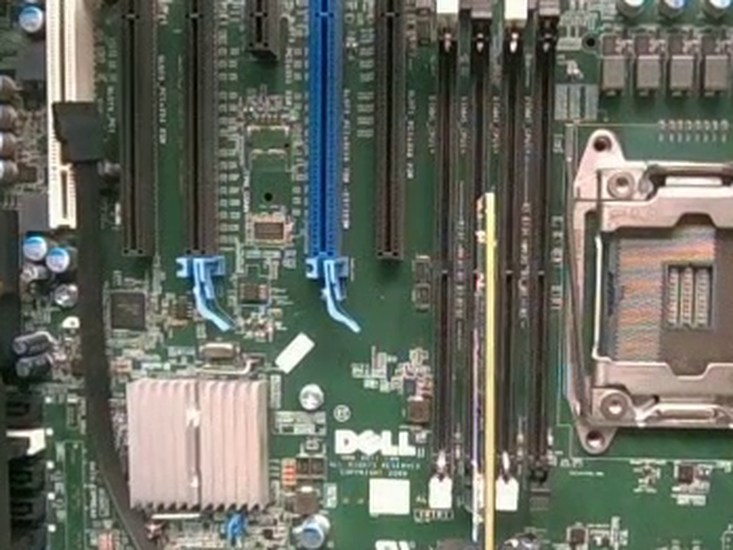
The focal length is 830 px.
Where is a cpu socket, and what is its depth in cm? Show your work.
Pixel: (687, 250)
Endpoints: (686, 427), (692, 162)
Apparent span = sqrt((692 - 686)^2 + (427 - 162)^2) = 265 px
True span ≈ 8.4 cm
Distance = focal length * true span / apparent span = 830 * 8.4 / 265 = 26.3 cm
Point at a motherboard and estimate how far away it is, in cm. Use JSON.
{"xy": [339, 324], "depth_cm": 27.2}
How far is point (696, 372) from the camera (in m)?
0.263
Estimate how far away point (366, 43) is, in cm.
26.4
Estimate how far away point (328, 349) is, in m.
0.272
